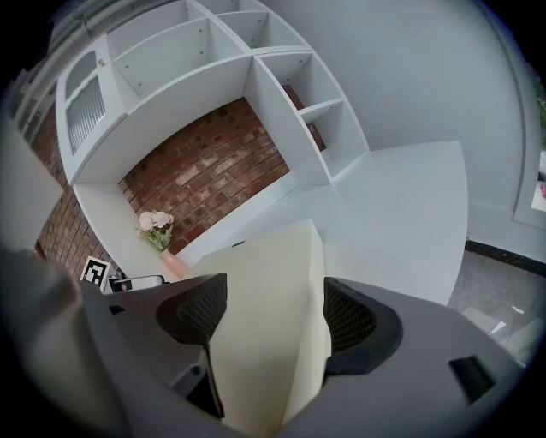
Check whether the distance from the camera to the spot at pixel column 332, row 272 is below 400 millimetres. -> yes
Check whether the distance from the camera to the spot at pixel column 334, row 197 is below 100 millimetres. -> no
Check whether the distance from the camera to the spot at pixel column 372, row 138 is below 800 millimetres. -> yes
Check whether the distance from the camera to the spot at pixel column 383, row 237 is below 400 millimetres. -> yes
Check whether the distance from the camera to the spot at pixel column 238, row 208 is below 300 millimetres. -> no
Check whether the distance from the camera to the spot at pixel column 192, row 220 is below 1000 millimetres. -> yes
